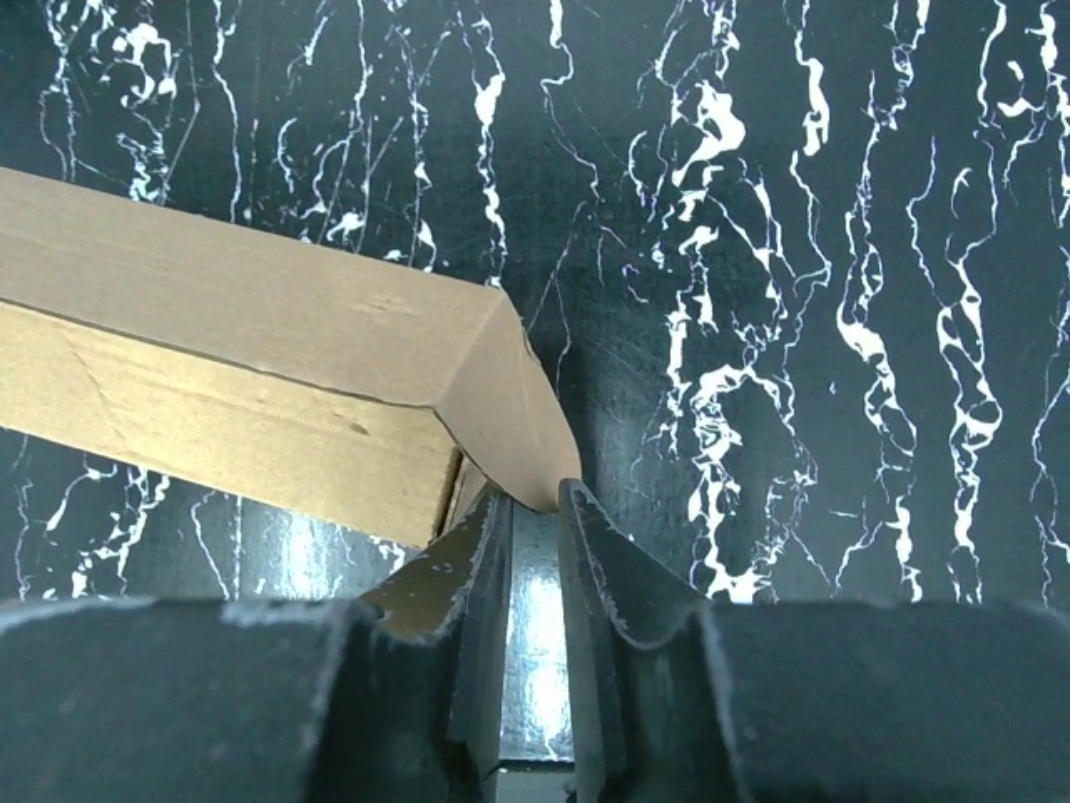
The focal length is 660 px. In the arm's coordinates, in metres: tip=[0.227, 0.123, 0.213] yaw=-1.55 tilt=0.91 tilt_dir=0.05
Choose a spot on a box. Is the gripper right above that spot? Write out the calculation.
Box: pixel (325, 383)
Where the gripper would land: (550, 458)
Offset right in the picture ≈ -0.040 m
Offset up in the picture ≈ 0.024 m
Picture right, in the arm's axes = (cos(yaw), sin(yaw)) = (cos(-1.55), sin(-1.55)) = (0.021, -1.000)
Picture up, in the arm's axes = (-sin(yaw), cos(yaw)) = (1.000, 0.021)
Move = offset right × picture right + offset up × picture up = -0.040 × (0.021, -1.000) + 0.024 × (1.000, 0.021) = (0.023, 0.041) m
Goal = tip + move = (0.227, 0.123) + (0.023, 0.041) = (0.250, 0.164) m
Length of the move = √(0.023² + 0.041²) = 0.047 m
Lined up (within 0.02 m)? 0.047 ≥ 0.02, so no
